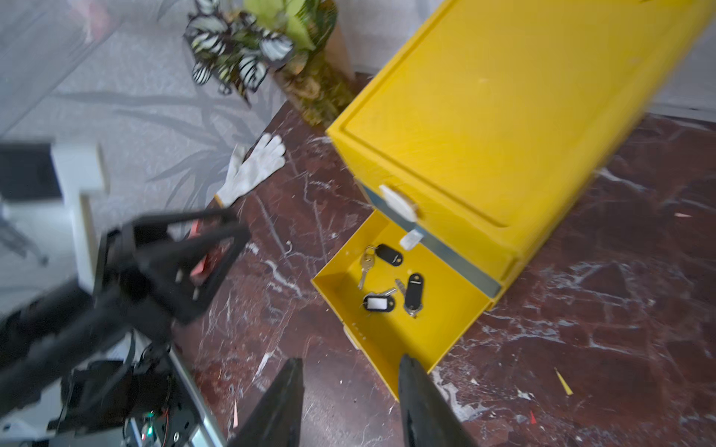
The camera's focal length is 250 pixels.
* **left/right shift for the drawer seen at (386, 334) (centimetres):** 5 to the right
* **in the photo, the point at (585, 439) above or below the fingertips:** below
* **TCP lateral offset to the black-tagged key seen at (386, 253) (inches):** 2 to the right
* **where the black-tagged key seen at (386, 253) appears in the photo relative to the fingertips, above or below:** above
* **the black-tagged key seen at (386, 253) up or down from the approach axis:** down
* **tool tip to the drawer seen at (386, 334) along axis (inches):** 8
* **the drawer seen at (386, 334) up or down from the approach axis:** down
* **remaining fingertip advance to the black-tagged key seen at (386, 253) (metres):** 0.28
